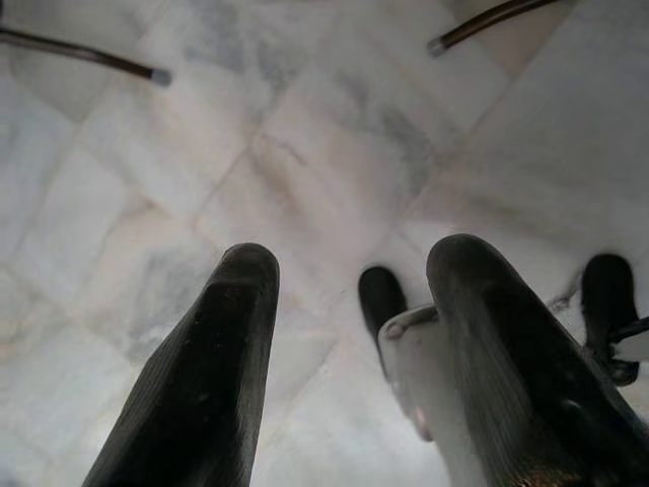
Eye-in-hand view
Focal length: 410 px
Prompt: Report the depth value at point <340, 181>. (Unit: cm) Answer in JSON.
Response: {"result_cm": 66.5}

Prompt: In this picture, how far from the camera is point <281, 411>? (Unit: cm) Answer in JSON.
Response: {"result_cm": 66.8}

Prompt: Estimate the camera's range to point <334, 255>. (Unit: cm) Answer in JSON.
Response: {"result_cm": 66.3}

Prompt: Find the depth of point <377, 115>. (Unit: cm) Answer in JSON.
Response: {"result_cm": 66.2}

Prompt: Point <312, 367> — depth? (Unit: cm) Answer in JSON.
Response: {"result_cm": 66.3}

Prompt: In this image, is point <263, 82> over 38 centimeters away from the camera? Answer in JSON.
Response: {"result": true}

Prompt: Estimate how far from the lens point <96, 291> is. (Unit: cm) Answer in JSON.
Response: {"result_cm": 70.7}

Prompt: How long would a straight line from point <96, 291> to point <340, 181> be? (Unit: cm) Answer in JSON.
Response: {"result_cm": 45.9}

